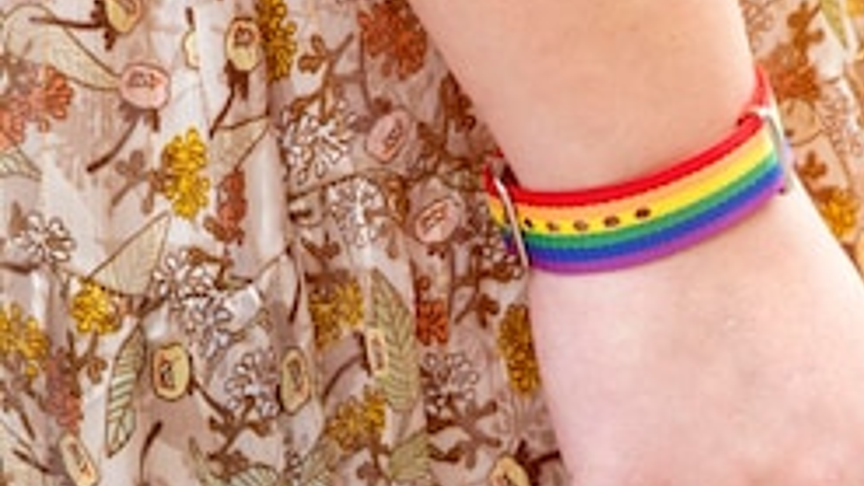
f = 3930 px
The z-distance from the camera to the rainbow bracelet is 71.4 centimeters.
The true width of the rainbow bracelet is 1.4 centimeters.
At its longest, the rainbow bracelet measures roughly 5.2 centimeters.
